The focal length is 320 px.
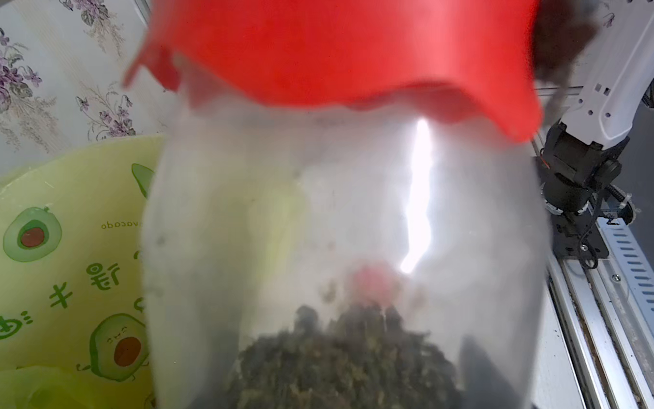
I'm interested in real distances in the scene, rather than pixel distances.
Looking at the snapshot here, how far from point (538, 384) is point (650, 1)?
39.1cm

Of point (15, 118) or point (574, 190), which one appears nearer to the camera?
point (574, 190)

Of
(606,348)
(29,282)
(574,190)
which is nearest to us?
(29,282)

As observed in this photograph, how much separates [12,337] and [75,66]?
1.529 feet

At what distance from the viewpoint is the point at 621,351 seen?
1.270ft

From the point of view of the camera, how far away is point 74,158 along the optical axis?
0.283 metres

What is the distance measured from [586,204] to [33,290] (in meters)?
0.676

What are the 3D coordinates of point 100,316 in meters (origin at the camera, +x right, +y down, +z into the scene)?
(-0.219, 0.101, 0.336)

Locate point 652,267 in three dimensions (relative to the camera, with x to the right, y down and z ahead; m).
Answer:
(0.457, 0.082, 0.434)

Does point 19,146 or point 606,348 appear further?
point 19,146

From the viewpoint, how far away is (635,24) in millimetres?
288

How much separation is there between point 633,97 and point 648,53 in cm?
4.8

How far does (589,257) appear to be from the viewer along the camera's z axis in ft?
1.475

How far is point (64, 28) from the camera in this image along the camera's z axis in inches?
21.72

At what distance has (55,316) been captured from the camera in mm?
309

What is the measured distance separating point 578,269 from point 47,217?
0.621 m

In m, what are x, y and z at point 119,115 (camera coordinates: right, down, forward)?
(-0.407, -0.165, 0.663)

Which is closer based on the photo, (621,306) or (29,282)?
(29,282)

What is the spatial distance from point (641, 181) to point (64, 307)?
0.799 meters

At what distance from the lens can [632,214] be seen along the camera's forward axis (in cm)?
48.1

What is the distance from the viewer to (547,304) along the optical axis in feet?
1.417

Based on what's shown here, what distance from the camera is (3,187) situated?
0.269 meters

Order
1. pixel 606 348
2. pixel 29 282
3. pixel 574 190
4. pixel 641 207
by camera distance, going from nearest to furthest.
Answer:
pixel 29 282 → pixel 606 348 → pixel 574 190 → pixel 641 207
